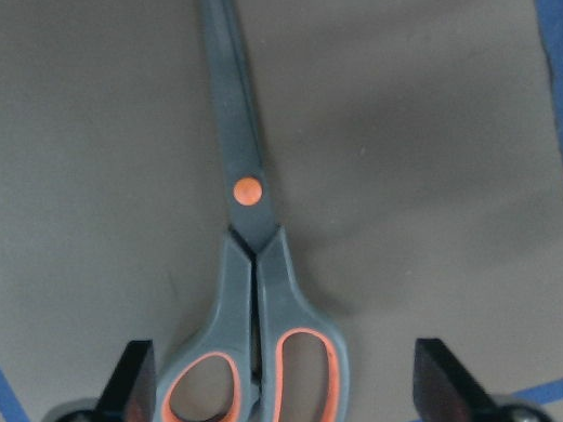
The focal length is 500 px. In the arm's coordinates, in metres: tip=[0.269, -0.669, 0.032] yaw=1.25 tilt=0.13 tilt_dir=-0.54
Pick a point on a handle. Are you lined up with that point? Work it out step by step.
Handle: pixel (287, 314)
Spot straight below the gripper: (277, 344)
Offset right in the image ≈ 0.003 m
Offset up in the image ≈ 0.013 m
Image right, in the arm's axes = (cos(yaw), sin(yaw)) = (cos(1.25), sin(1.25)) = (0.315, 0.949)
Image up, in the arm's axes = (-sin(yaw), cos(yaw)) = (-0.949, 0.315)
Move = offset right * image right + offset up * image up = 0.003 * (0.315, 0.949) + 0.013 * (-0.949, 0.315) = (-0.011, 0.007) m
New position = tip + move = (0.269, -0.669) + (-0.011, 0.007) = (0.258, -0.662) m
Length of the move = sqrt((-0.011)^2 + 0.007^2) = 0.013 m
Lined up (within 0.02 m)? 0.013 < 0.02, so yes
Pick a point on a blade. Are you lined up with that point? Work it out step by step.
Blade: pixel (253, 222)
Spot straight below the gripper: (277, 344)
Offset right in the image ≈ -0.009 m
Offset up in the image ≈ 0.047 m
Image right, in the arm's axes = (cos(yaw), sin(yaw)) = (cos(1.25), sin(1.25)) = (0.315, 0.949)
Image up, in the arm's axes = (-sin(yaw), cos(yaw)) = (-0.949, 0.315)
Move = offset right * image right + offset up * image up = -0.009 * (0.315, 0.949) + 0.047 * (-0.949, 0.315) = (-0.047, 0.006) m
New position = tip + move = (0.269, -0.669) + (-0.047, 0.006) = (0.222, -0.663) m
Length of the move = sqrt((-0.047)^2 + 0.006^2) = 0.047 m
Lined up (within 0.02 m)? 0.047 >= 0.02, so no
